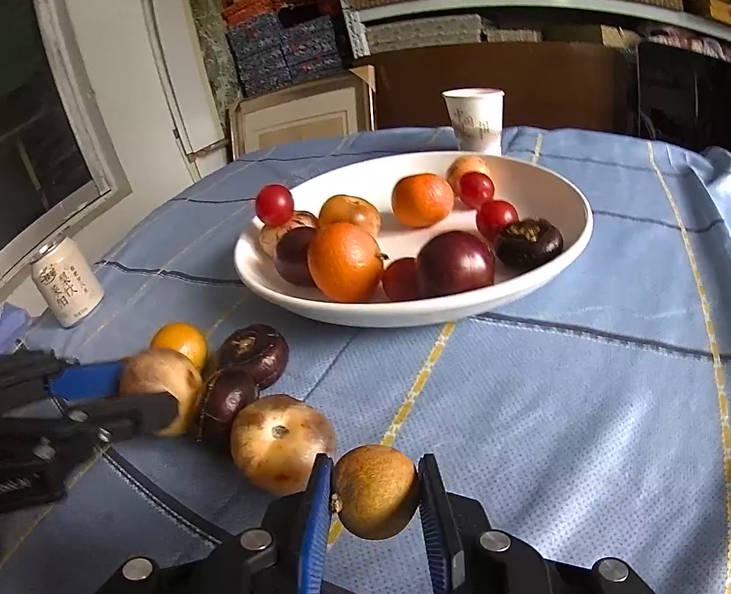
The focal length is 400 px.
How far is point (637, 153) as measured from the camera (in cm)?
41.0

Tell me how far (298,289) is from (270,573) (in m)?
0.20

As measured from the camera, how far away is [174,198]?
58.9cm

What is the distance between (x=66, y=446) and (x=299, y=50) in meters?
1.64

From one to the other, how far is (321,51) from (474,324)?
1503 millimetres

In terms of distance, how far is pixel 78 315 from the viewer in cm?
34.3

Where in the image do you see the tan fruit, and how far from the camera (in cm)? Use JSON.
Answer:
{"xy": [281, 442], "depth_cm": 14.2}

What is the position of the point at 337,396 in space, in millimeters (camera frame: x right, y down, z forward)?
(-14, 48, 190)

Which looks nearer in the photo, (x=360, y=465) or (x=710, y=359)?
(x=360, y=465)

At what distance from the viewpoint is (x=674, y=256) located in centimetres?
23.0

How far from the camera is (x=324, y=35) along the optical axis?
1.28m

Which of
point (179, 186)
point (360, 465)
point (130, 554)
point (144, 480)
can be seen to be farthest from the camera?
point (179, 186)

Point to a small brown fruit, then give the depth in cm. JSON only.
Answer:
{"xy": [374, 492], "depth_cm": 9.8}

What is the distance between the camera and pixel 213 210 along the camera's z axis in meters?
0.49

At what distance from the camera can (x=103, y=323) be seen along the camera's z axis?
0.33 m

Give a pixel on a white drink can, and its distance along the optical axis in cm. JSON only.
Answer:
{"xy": [67, 287], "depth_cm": 32.6}

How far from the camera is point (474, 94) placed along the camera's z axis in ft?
1.45

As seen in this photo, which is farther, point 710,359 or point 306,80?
point 306,80

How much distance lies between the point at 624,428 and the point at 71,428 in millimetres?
224

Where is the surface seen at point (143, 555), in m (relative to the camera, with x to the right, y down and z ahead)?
(-0.104, 0.112, 0.131)
